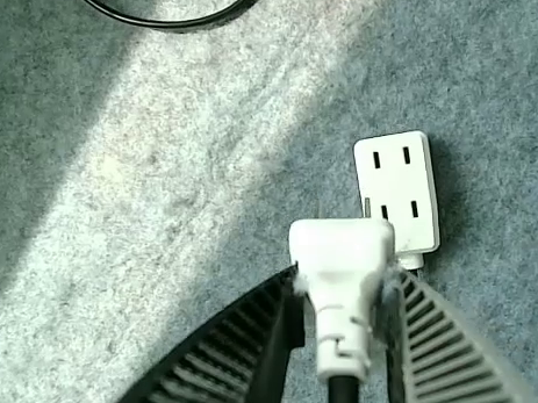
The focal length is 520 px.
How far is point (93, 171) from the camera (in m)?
0.251
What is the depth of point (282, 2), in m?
0.230
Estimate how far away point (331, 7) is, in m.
0.226
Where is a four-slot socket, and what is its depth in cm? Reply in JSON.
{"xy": [396, 191], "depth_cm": 20.9}
